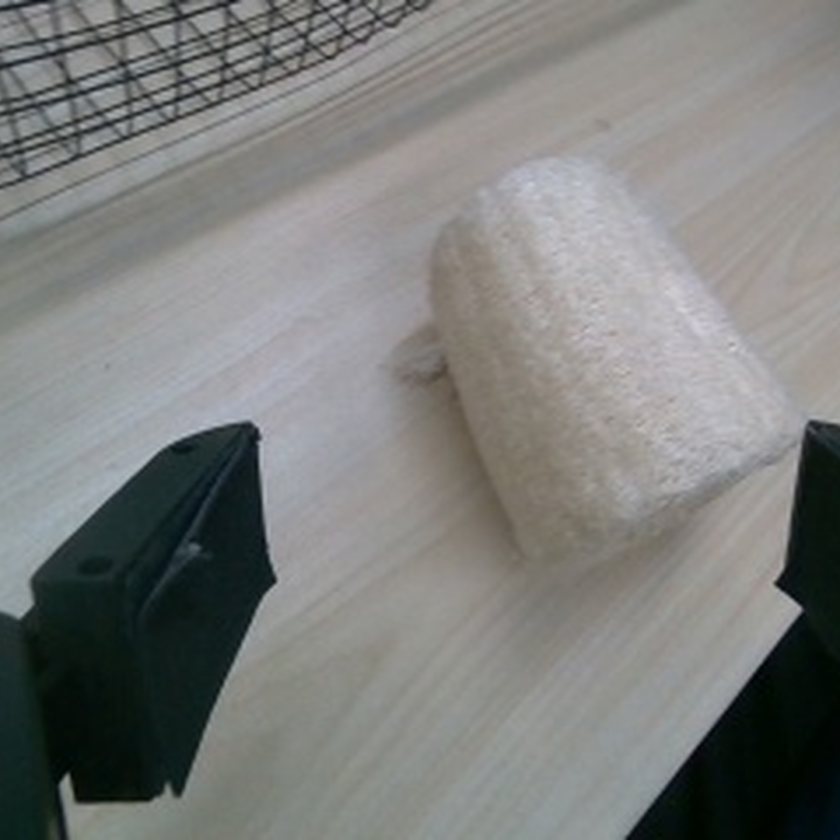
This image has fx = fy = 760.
For the loofah sponge, the width is 5.8 cm.
The loofah sponge is at a depth of 14.3 cm.
